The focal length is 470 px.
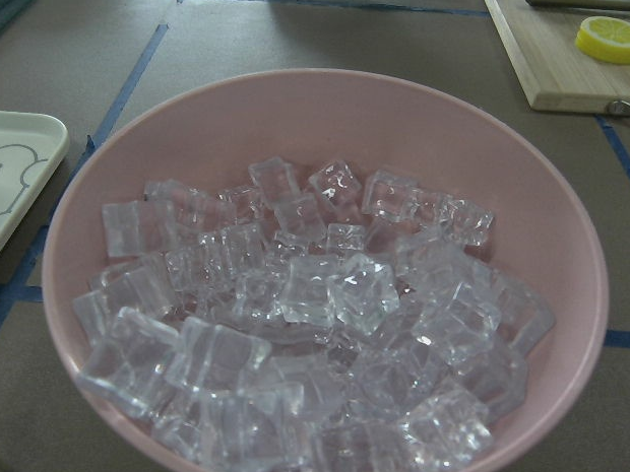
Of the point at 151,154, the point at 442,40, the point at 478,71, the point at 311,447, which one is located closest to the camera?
the point at 311,447

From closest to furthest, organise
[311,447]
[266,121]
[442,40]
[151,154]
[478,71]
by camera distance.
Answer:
[311,447]
[151,154]
[266,121]
[478,71]
[442,40]

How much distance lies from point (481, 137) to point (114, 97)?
11.76 inches

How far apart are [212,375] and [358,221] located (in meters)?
0.133

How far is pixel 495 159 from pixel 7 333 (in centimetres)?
26.2

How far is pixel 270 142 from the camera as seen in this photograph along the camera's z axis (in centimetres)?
25.9

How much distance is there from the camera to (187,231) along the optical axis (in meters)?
0.218

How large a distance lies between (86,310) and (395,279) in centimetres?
12.3

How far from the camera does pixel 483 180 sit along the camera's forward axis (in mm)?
233

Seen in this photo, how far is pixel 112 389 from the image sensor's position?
133 mm

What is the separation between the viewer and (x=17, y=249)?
281 mm

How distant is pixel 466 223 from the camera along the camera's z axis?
231 millimetres

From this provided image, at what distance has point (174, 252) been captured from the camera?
20.7cm

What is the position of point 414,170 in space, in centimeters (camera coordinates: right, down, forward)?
(5.4, -3.6, 25.7)

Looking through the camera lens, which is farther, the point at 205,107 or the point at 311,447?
the point at 205,107

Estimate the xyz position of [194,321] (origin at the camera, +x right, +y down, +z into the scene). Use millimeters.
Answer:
(-39, 28, 155)

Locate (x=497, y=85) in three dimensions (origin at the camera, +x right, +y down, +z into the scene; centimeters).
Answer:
(16.2, -13.4, 42.1)

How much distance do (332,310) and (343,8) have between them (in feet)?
1.379

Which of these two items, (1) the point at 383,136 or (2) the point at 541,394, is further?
(1) the point at 383,136

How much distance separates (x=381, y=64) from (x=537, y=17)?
0.584 ft

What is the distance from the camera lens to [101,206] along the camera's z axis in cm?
19.6

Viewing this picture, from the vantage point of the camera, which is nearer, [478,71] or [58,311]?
[58,311]

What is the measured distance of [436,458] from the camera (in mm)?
143
